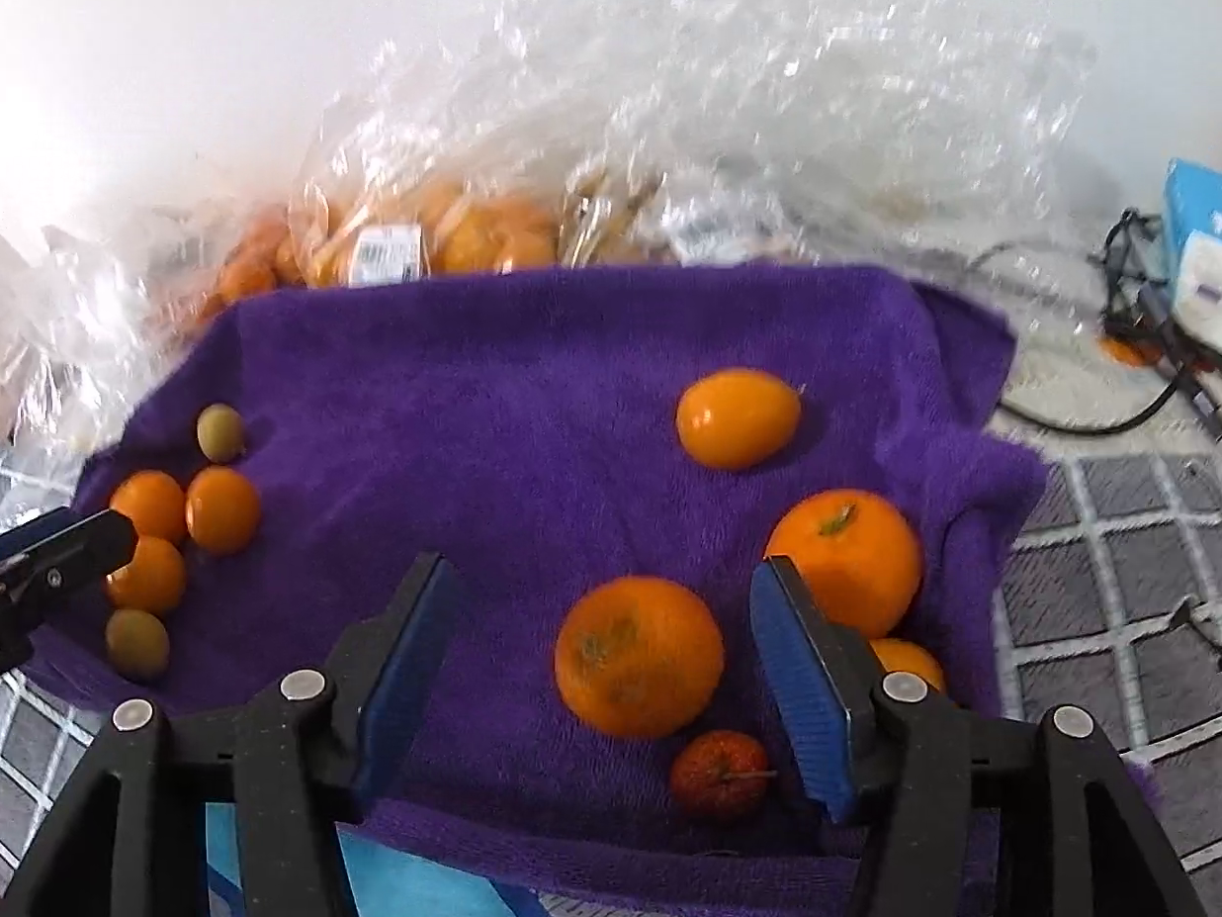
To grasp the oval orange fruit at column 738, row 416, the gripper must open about 40 mm.
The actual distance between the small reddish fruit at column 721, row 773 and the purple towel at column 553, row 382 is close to 163 mm.
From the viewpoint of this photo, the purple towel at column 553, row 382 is 243 mm away.
